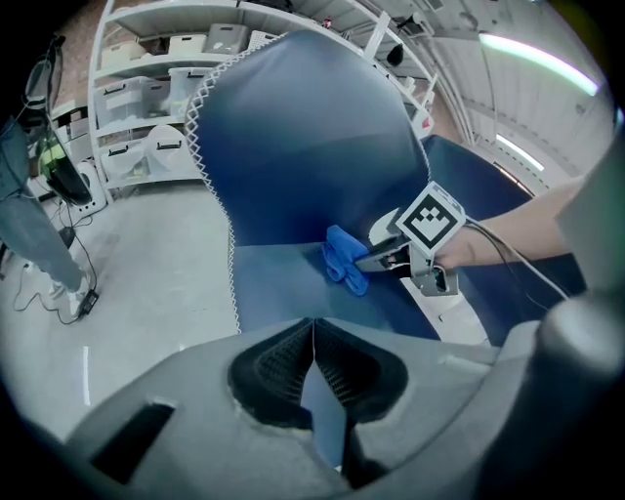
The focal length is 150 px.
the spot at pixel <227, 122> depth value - 107mm
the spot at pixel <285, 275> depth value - 259mm
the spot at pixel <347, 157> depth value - 223mm
